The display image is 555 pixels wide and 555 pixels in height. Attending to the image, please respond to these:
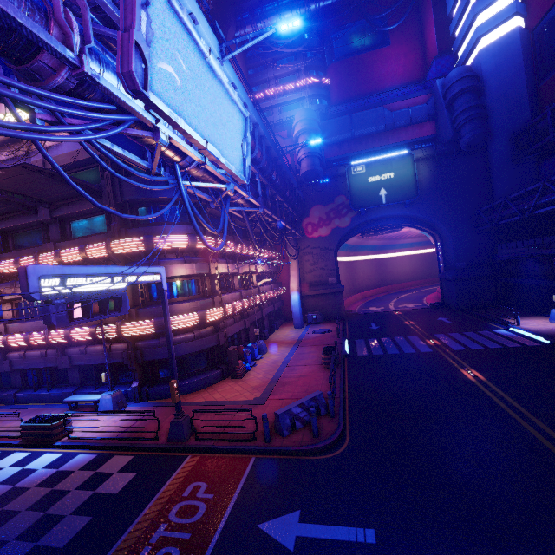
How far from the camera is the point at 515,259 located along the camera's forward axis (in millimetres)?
27906

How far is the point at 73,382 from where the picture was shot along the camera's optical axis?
1794 cm

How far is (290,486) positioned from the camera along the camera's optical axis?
27.7 ft

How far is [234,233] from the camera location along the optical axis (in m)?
25.8

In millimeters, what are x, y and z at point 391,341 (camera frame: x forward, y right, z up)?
(22719, 9336, -5218)

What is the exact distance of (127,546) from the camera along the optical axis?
714 cm

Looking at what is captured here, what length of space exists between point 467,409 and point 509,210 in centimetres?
2134

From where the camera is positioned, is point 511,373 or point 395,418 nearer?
point 395,418

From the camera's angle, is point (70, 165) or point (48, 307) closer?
point (48, 307)

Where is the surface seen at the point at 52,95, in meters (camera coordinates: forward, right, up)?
(5.41, -4.39, 3.54)

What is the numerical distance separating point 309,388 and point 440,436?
654 centimetres

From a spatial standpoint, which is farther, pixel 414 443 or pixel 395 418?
pixel 395 418

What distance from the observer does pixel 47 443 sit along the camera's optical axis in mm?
12672

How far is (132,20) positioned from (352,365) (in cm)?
1850

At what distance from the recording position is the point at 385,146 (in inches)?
1374

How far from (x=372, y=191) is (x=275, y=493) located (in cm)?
3174

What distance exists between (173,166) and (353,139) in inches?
1255

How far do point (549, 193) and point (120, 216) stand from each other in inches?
1117

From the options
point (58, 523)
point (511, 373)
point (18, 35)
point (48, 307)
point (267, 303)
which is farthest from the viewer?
point (267, 303)

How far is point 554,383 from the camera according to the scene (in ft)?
41.2

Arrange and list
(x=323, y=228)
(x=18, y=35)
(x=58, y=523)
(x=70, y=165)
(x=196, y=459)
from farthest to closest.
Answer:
(x=323, y=228) > (x=70, y=165) > (x=196, y=459) > (x=58, y=523) > (x=18, y=35)

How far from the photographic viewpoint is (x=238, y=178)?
11.7 meters

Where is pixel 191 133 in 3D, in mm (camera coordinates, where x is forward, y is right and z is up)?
(7957, -2474, 4115)
